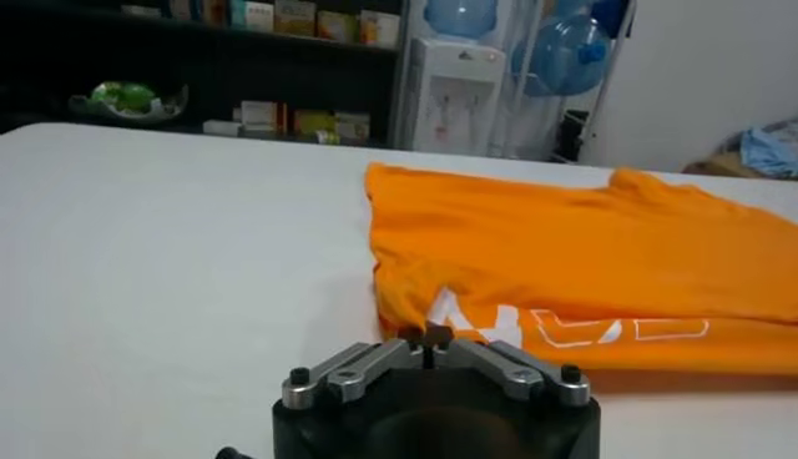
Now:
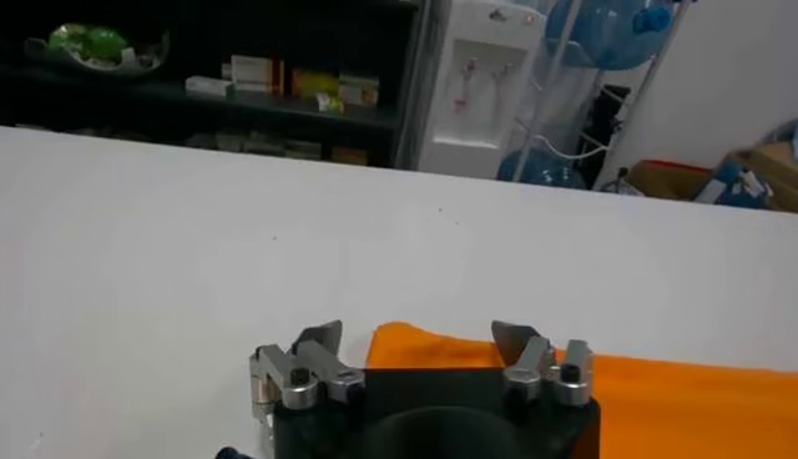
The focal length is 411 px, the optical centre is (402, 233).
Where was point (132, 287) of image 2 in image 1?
[232, 195]
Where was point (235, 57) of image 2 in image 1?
[244, 103]
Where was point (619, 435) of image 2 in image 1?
[503, 248]
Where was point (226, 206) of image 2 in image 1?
[274, 165]
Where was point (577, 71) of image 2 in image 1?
[543, 101]
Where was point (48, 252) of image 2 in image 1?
[181, 182]
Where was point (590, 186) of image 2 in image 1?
hidden
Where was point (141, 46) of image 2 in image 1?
[164, 98]
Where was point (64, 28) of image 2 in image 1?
[103, 85]
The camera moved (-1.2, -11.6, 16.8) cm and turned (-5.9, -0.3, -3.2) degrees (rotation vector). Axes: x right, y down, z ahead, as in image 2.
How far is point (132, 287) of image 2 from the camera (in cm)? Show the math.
Match in image 1: (232, 195)
Lens distortion: small
Without the rotation = (232, 195) rotated by (5.9, 0.3, 3.2) degrees = (235, 142)
Shift in y = 142 - 287 = -145 px
Pixels from centre = 142 - 233 = -91 px
Depth = (focal length * move down - pixels from centre * move ahead) / shift = (411 * (-11.6) - (-91) * 16.8) / (-145) = (-4767.6 - (-1528.8)) / (-145) = -3238.8 / (-145) = 22.3 cm
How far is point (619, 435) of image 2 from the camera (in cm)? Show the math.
Match in image 1: (503, 248)
Lens distortion: small
Without the rotation = (503, 248) rotated by (5.9, 0.3, 3.2) degrees = (506, 211)
Shift in y = 211 - 435 = -224 px
Pixels from centre = 211 - 233 = -22 px
Depth = (focal length * move down - pixels from centre * move ahead) / shift = (411 * (-11.6) - (-22) * 16.8) / (-224) = (-4767.6 - (-369.6)) / (-224) = -4398 / (-224) = 19.6 cm
